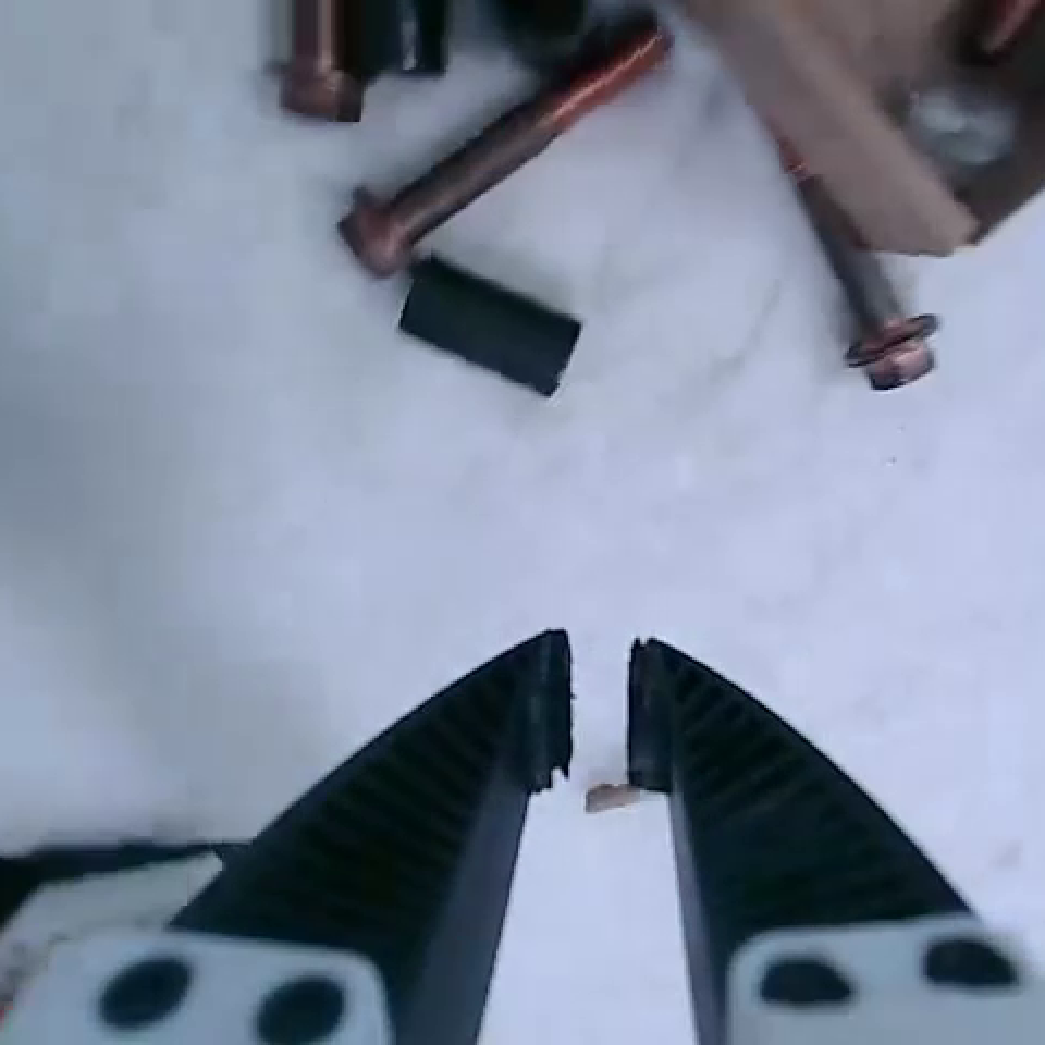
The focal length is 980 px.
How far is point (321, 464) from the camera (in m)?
0.218
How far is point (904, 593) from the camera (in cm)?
23.1
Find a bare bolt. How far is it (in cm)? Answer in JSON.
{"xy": [497, 142], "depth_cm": 18.5}
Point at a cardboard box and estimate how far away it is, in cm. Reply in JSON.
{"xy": [843, 142], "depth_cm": 16.3}
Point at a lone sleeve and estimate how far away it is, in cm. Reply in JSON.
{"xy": [488, 327], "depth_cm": 19.7}
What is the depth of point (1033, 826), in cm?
25.5
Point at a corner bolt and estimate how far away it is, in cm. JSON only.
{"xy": [856, 264], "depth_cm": 20.2}
